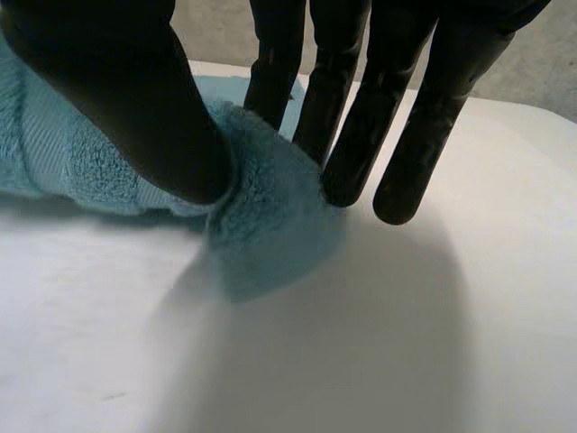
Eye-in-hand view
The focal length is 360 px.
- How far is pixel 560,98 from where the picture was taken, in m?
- 0.558 metres
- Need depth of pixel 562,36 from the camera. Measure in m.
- 0.520 metres
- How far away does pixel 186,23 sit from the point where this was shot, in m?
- 0.607 metres
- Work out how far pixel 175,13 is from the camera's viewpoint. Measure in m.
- 0.601 metres
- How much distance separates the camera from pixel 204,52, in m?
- 0.625 metres
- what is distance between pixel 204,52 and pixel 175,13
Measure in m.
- 0.077 metres
